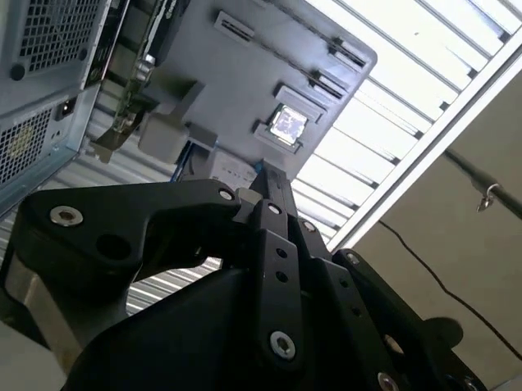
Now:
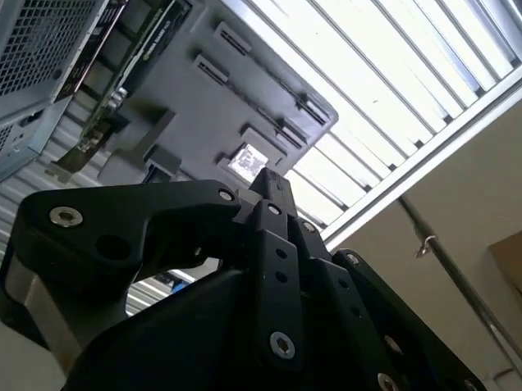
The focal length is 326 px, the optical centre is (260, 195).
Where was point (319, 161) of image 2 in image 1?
[361, 113]
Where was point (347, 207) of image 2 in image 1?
[398, 160]
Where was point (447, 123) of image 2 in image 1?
[504, 42]
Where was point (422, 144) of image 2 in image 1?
[476, 73]
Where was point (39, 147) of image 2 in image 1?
[76, 146]
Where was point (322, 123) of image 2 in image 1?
[361, 65]
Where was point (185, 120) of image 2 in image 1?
[215, 90]
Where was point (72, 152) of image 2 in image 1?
[109, 133]
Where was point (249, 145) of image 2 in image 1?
[285, 106]
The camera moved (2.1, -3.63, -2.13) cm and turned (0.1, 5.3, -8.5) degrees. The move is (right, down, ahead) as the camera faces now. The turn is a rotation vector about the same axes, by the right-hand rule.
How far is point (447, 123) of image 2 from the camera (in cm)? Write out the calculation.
Same point in image 1: (504, 42)
Lens distortion: small
Without the rotation = (504, 42) rotated by (-0.1, -5.3, 8.5) degrees = (478, 86)
Shift in y = 86 − 123 = -37 px
Pixels from centre = 86 − 195 = -109 px
Depth = (focal length × move down − pixels from centre × move ahead) / shift = (326 × (-3.63) − (-109) × (-2.13)) / (-37) = (-1183.38 − 232.17) / (-37) = -1415.55 / (-37) = 38.3 cm
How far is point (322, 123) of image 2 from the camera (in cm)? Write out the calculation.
Same point in image 1: (361, 65)
Lens distortion: small
Without the rotation = (361, 65) rotated by (-0.1, -5.3, 8.5) degrees = (346, 83)
Shift in y = 83 − 123 = -40 px
Pixels from centre = 83 − 195 = -112 px
Depth = (focal length × move down − pixels from centre × move ahead) / shift = (326 × (-3.63) − (-112) × (-2.13)) / (-40) = (-1183.38 − 238.56) / (-40) = -1421.94 / (-40) = 35.5 cm
